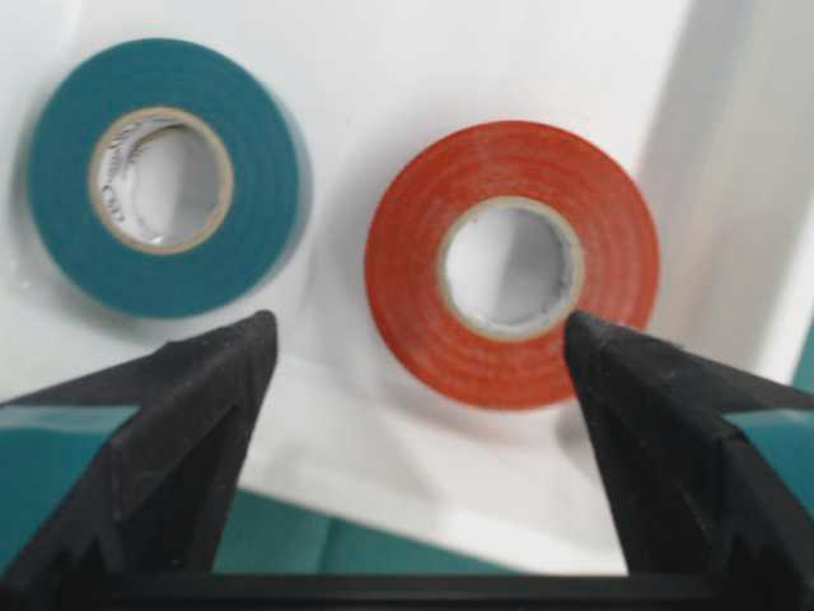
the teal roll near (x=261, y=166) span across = 72 millimeters
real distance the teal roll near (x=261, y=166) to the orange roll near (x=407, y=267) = 45 millimeters
